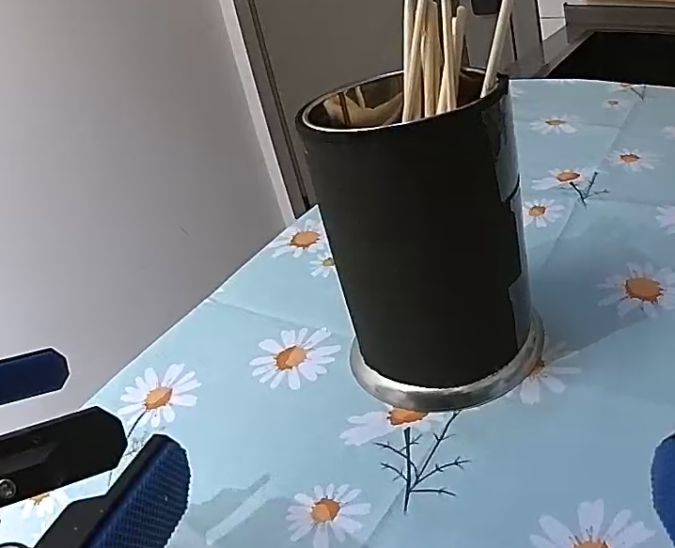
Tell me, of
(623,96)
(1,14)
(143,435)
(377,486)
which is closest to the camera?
(377,486)

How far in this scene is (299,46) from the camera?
1.617 m

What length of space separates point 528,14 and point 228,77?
3.119ft

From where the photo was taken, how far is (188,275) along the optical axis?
5.671 ft

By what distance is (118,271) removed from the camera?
151.6 cm

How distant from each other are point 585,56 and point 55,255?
128.2cm

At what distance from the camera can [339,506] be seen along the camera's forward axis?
0.271 meters

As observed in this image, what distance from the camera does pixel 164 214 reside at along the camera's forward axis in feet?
5.306

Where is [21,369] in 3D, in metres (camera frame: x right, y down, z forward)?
(-0.139, 0.040, 0.222)

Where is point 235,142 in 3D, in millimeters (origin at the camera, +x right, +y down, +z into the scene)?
(-332, -417, 1797)

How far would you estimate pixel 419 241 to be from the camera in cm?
26.0

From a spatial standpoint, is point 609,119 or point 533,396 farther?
point 609,119

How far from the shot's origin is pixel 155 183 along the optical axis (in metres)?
1.576

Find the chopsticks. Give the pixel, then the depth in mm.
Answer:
[438,54], 299 mm

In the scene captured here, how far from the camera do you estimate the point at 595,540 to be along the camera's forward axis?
0.704 ft

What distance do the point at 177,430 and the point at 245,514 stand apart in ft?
0.294

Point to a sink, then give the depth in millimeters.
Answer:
(649,54), 965 millimeters

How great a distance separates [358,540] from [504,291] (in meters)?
0.144

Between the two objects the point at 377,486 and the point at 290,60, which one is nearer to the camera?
the point at 377,486
